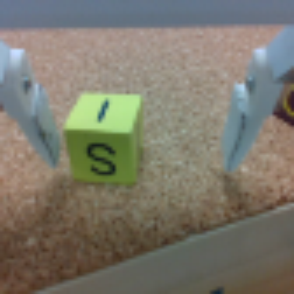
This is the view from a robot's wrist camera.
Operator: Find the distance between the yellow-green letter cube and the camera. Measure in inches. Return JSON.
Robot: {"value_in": 7}
